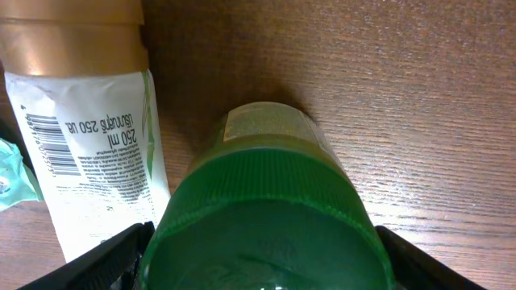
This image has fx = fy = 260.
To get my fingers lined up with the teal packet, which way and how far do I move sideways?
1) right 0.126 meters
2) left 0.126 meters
2
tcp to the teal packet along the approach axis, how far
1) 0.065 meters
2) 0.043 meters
2
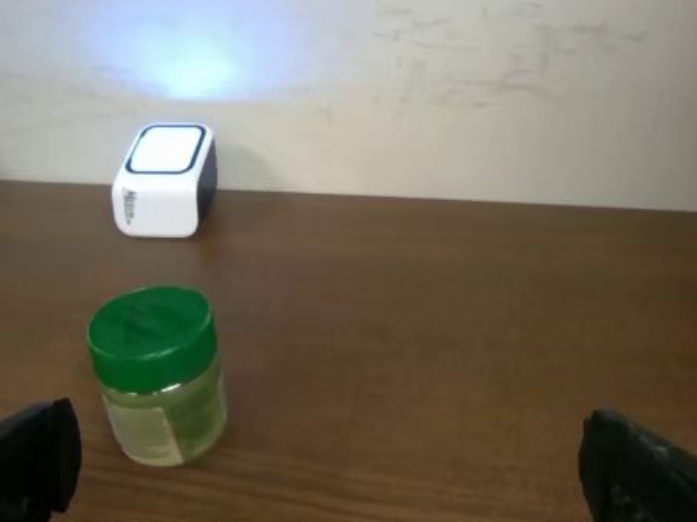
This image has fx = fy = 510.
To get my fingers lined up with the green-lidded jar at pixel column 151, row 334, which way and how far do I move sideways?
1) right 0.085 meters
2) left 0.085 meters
2
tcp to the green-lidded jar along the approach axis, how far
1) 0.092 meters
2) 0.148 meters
2
